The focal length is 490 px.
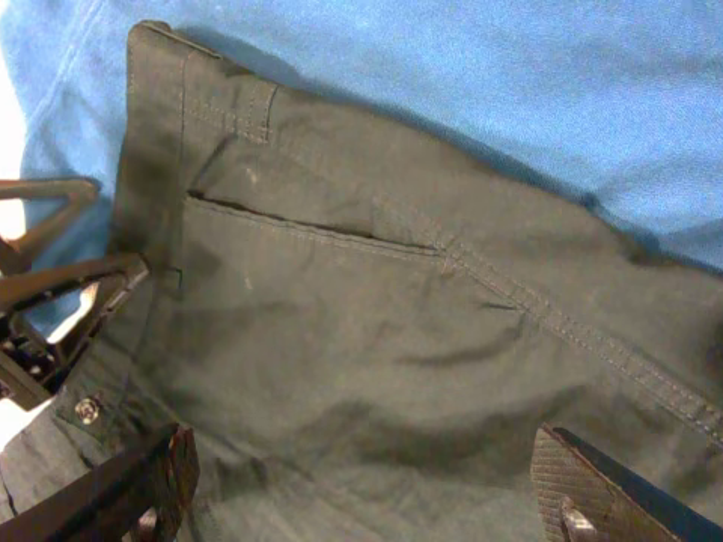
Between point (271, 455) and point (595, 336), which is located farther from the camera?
point (271, 455)

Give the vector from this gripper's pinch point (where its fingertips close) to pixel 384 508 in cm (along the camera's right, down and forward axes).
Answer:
(1.2, 8.9, 16.0)

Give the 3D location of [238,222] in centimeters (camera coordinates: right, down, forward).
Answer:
(-6.7, -2.7, 26.6)

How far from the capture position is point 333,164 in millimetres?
239

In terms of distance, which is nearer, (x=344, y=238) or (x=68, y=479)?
(x=344, y=238)

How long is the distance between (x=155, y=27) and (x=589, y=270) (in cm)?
24.0

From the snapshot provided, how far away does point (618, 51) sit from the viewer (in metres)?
0.210

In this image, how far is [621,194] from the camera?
218mm

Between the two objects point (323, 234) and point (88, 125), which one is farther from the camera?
point (88, 125)

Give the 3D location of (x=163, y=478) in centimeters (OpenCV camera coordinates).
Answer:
(-3.4, 3.5, 8.3)

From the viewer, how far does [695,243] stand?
211 mm

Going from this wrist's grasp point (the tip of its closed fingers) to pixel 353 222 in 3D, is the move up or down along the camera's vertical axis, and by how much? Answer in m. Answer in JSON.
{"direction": "up", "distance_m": 0.059}

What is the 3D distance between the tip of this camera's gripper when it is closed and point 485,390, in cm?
15.1

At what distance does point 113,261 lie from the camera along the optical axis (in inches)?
9.17

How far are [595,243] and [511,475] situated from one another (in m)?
0.115

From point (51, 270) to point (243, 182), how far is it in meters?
0.098

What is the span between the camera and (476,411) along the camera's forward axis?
0.234 m

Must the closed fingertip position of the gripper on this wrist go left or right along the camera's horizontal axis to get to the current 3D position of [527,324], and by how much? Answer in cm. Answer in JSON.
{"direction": "right", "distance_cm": 7.5}

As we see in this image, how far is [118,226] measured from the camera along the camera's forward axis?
11.50 inches

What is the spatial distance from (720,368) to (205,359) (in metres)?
0.253

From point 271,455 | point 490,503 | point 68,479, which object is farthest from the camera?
point 68,479

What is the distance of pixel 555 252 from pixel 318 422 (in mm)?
151

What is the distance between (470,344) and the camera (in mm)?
231

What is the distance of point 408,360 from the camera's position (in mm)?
243

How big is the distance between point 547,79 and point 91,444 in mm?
346

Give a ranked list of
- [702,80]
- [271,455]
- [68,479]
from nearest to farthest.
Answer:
[702,80]
[271,455]
[68,479]

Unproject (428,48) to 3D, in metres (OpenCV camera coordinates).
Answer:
(0.032, -0.107, 0.234)
